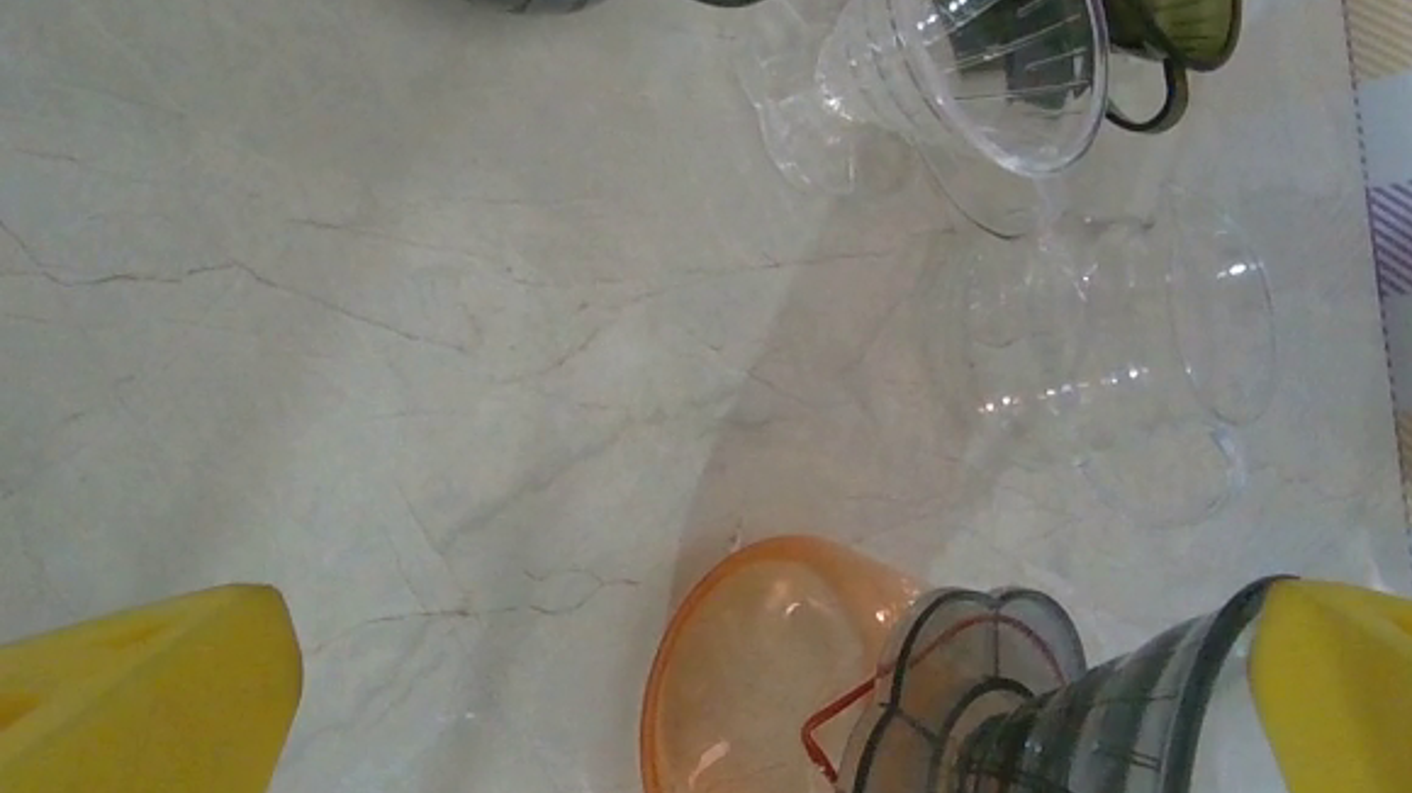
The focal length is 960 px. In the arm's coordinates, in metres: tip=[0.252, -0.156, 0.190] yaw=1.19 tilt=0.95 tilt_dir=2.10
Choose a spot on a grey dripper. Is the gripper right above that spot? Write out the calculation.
Grey dripper: at (1072, 747)
Going straight down, the gripper lands at: (282, 565)
Error right in the picture ≈ 0.110 m
Error up in the picture ≈ -0.032 m
Picture right, in the arm's axes = (cos(yaw), sin(yaw)) = (cos(1.19), sin(1.19)) = (0.372, 0.928)
Picture up, in the arm's axes = (-sin(yaw), cos(yaw)) = (-0.928, 0.372)
Move = error right × picture right + error up × picture up = 0.110 × (0.372, 0.928) + (-0.032) × (-0.928, 0.372) = (0.071, 0.090) m
Goal = tip + move = (0.252, -0.156) + (0.071, 0.090) = (0.323, -0.066) m
Length of the move = √(0.071² + 0.090²) = 0.115 m
Lined up (within 0.02 m)? 0.115 ≥ 0.02, so no
